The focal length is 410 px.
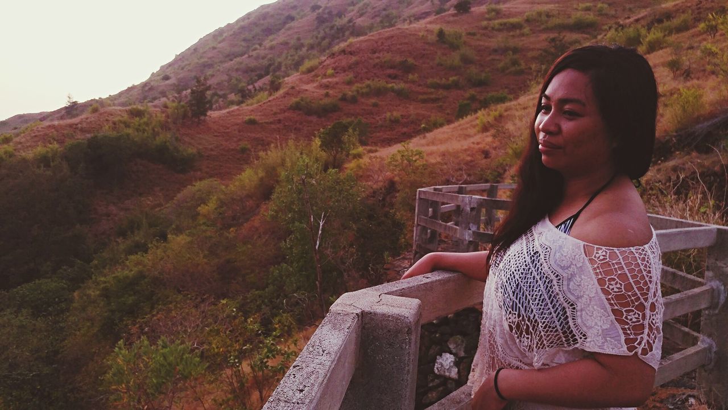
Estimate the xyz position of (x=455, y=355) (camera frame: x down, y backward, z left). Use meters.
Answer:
(0.95, -2.59, -0.58)

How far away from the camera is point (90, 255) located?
50.2ft

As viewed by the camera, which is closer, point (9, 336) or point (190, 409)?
point (190, 409)

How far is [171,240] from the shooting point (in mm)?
12742

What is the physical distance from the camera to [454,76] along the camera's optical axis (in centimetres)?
3269

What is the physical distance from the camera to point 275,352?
5711mm

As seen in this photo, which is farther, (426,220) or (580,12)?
(580,12)

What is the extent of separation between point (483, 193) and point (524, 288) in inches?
436

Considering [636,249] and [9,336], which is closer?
[636,249]

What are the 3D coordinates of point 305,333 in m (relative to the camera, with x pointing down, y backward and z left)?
(2.29, -7.31, 1.04)

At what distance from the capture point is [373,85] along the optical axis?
31.3 meters

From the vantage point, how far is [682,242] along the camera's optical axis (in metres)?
2.16

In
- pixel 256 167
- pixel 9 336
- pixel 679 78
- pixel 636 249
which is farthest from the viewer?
pixel 256 167

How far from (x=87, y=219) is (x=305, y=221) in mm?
13704

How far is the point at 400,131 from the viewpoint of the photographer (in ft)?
81.7

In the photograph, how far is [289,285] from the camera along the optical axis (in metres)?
8.45

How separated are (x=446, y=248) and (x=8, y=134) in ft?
86.1

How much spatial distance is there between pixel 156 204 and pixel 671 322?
20061 millimetres

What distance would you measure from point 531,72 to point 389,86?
1059cm

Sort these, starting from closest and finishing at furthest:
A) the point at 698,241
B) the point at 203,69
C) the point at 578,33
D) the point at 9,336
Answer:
the point at 698,241, the point at 9,336, the point at 578,33, the point at 203,69

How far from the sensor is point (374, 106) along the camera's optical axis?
2933cm

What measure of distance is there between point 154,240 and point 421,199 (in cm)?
1014

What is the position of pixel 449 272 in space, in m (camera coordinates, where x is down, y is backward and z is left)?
(0.29, -1.76, -0.37)
